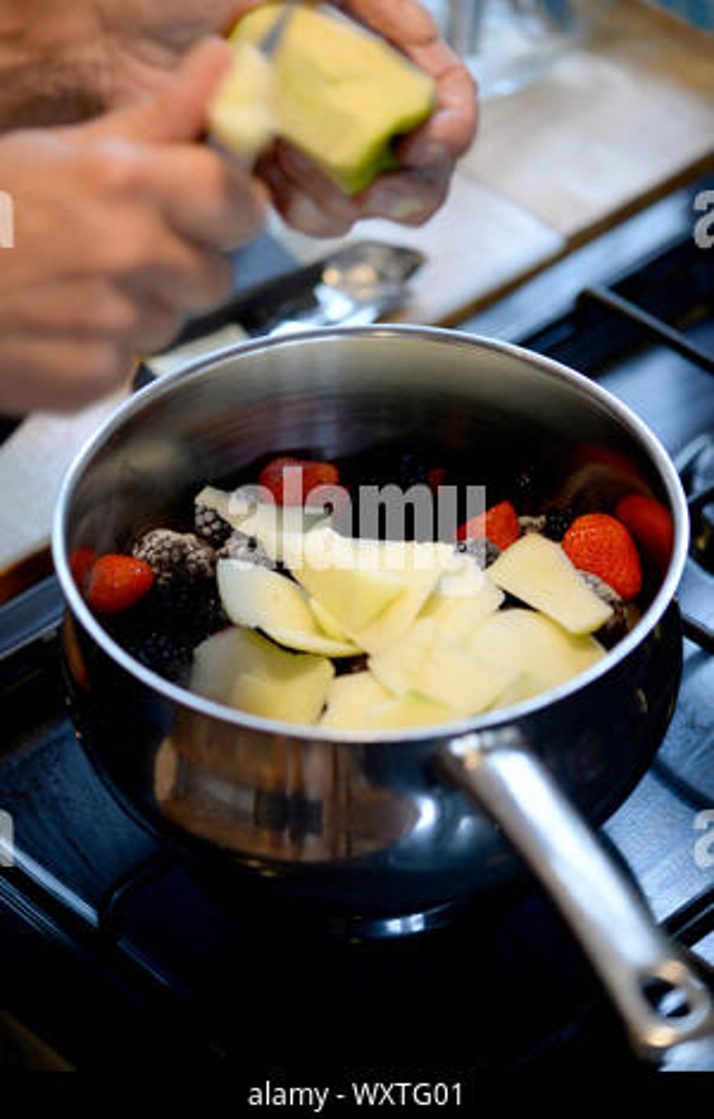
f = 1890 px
distance camera the strawberry near column 605, row 553
Measure in cm. Number only.
53.8
Quick one: is the apple chunk near column 367, row 582 under 2 cm wide?
no
